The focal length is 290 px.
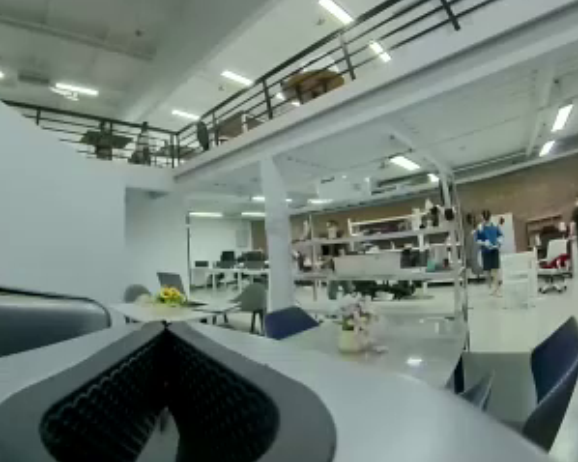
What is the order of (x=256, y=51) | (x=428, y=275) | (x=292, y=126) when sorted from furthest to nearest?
1. (x=256, y=51)
2. (x=292, y=126)
3. (x=428, y=275)

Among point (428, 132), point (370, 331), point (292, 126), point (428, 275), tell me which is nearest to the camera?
point (370, 331)

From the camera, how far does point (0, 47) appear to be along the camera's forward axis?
124.25 inches

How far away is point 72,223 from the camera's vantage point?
91.83 inches

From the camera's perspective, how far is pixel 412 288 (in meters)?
5.727

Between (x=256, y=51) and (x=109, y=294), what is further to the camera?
(x=256, y=51)

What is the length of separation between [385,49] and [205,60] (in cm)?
332.3

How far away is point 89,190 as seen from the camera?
2.618 meters

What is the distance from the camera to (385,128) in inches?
166.06

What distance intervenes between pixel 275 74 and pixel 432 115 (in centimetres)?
225.2

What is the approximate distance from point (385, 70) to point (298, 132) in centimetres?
125.7

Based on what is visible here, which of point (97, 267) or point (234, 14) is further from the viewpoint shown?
point (234, 14)

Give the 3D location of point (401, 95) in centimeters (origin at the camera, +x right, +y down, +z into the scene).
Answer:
(120.2, -129.1, 290.7)

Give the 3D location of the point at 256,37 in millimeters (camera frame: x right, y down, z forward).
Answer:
(-376, -3591, 4847)

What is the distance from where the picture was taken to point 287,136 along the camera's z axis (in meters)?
3.775

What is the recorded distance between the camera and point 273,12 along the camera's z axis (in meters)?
4.319

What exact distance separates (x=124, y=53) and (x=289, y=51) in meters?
3.538

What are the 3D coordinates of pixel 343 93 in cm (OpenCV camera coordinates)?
(67.1, -147.1, 317.5)

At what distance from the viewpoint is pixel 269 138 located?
12.867 ft

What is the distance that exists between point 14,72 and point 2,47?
80.2 cm

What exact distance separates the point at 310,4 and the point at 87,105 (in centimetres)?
591.5

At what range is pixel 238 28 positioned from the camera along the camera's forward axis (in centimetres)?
415.4

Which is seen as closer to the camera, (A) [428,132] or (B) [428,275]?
(B) [428,275]
